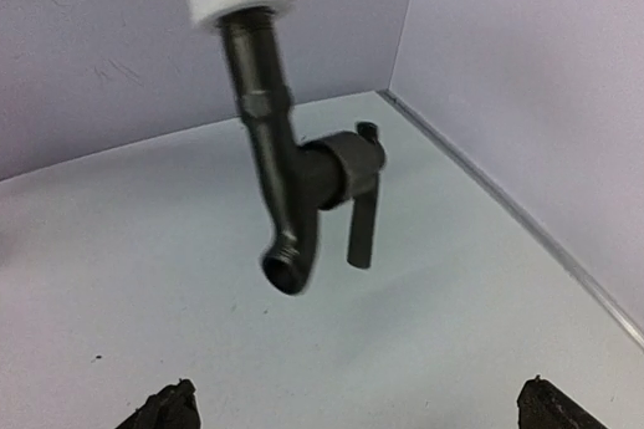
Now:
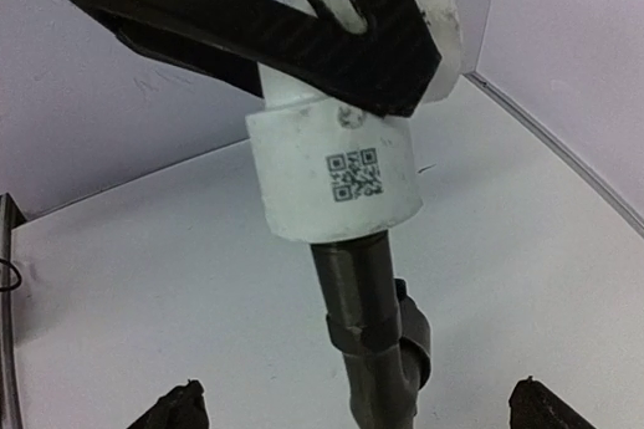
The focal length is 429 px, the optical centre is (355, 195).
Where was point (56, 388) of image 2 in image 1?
[2, 315]
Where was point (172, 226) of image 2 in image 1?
[114, 193]
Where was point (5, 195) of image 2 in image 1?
out of view
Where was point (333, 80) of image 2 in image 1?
moved
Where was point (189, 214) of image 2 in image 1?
[129, 184]
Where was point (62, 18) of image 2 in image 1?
[45, 8]
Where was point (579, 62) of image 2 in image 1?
[474, 80]
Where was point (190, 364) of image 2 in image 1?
[118, 298]
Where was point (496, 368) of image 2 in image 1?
[375, 317]
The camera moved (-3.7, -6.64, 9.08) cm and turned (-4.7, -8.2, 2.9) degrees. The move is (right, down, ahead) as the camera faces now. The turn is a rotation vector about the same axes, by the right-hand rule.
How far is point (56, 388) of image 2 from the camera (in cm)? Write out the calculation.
Match in image 1: (2, 315)
Lens distortion: too large to triangulate
Estimated depth ≈ 31.0 cm
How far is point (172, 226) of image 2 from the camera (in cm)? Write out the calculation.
Match in image 1: (114, 193)
Lens distortion: too large to triangulate
Estimated depth ≈ 44.7 cm
